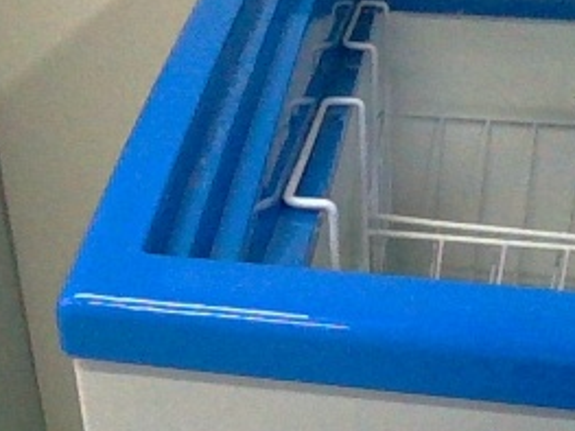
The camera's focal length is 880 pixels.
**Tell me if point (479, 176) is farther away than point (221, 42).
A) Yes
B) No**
A

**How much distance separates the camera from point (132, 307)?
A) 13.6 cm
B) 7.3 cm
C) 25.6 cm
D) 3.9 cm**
C

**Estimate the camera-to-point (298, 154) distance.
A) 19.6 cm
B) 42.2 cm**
B

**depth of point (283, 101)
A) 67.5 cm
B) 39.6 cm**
B

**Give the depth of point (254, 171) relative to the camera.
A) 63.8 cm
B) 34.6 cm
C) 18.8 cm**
B

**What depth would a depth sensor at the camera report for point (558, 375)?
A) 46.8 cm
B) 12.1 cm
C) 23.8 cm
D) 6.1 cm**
C

